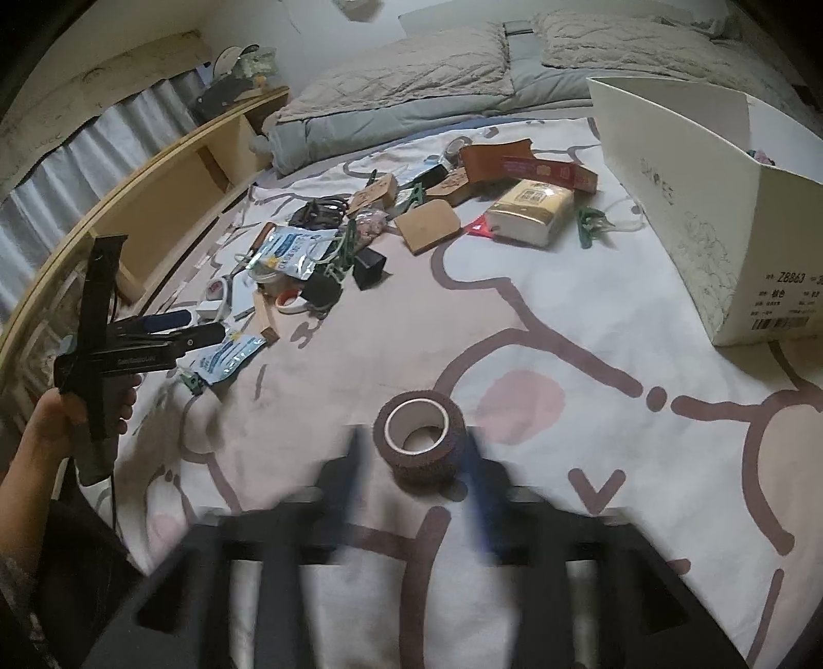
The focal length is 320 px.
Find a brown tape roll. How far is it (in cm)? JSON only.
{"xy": [415, 409], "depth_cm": 15.0}
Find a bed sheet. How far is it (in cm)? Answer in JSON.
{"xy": [587, 370], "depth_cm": 15.0}
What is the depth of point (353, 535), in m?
0.133
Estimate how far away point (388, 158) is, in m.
0.467
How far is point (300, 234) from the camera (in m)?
0.322
